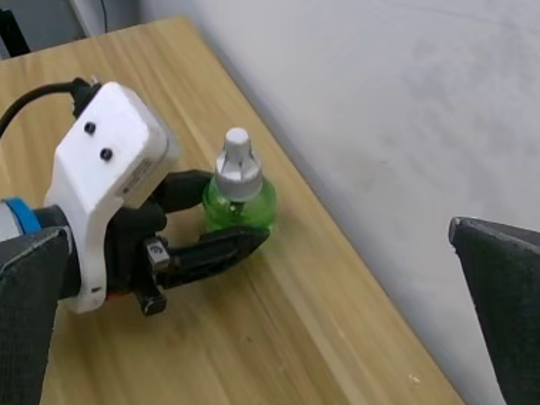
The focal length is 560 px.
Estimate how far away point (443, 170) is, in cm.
27.6
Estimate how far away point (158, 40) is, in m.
0.523
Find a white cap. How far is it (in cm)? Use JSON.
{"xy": [238, 170], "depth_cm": 30.4}
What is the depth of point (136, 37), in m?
0.528
